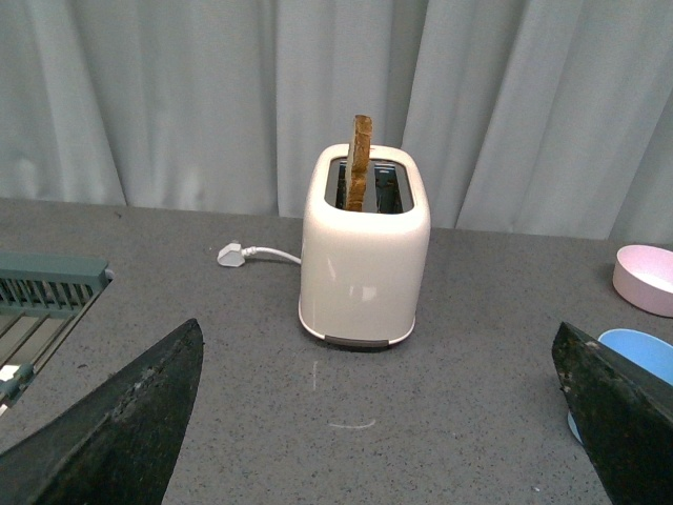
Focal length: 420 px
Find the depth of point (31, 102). 64.2 cm
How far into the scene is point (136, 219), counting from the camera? 69.7 cm
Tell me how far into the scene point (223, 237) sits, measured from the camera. 65.8 cm
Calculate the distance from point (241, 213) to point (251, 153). 11.4 cm
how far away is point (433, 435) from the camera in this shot 38.9 cm
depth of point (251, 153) 66.9 cm
